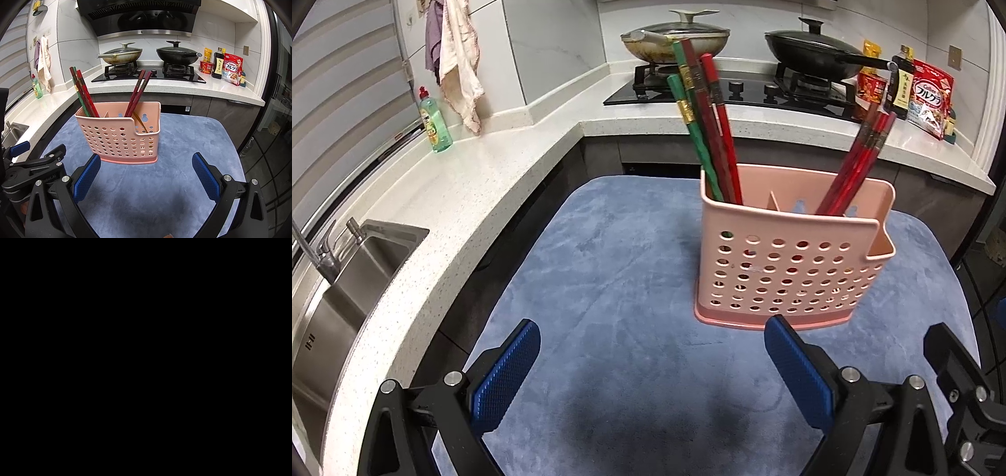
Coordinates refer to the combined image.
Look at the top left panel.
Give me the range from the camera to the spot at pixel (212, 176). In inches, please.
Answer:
2.6 inches from the camera.
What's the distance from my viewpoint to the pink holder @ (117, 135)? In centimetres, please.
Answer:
22.4 centimetres.
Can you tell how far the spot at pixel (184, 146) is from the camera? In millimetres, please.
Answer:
About 327 millimetres.
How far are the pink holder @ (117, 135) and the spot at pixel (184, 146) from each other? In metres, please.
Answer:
Roughly 0.208 metres in a straight line.
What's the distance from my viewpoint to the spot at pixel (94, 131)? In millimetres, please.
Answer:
225 millimetres or so.
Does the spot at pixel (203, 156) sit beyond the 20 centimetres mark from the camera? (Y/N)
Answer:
Y
